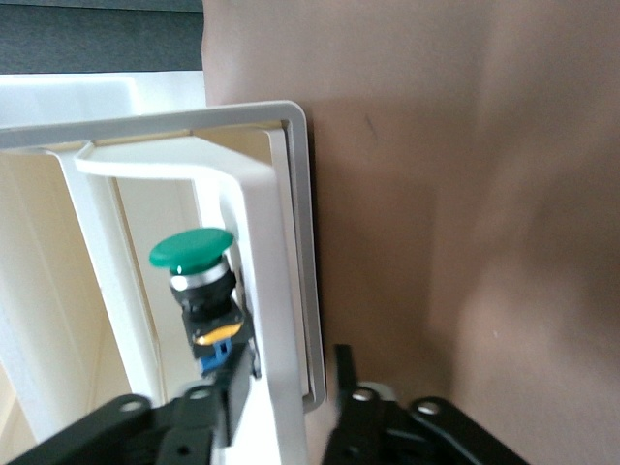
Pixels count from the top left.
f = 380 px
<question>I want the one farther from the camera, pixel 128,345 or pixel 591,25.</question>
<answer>pixel 128,345</answer>
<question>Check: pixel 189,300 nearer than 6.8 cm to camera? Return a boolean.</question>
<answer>False</answer>
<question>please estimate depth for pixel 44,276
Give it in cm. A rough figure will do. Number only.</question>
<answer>32</answer>
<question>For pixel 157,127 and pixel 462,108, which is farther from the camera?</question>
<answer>pixel 157,127</answer>
